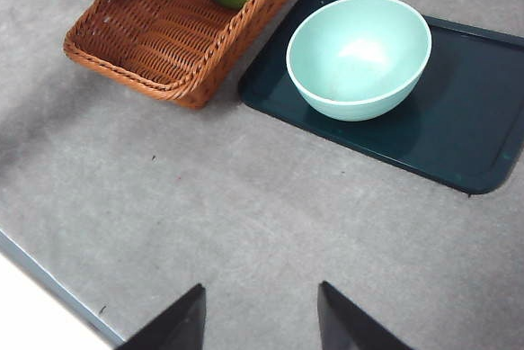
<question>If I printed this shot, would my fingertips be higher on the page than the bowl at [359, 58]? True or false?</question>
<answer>False</answer>
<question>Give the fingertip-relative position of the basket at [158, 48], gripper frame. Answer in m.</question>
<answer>Left 0.121 meters, up 0.065 meters, forward 0.415 meters</answer>
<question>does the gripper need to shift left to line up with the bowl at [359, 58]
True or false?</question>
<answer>False</answer>
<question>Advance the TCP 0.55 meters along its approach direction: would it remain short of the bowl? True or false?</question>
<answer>False</answer>
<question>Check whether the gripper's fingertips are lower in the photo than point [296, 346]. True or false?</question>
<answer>False</answer>
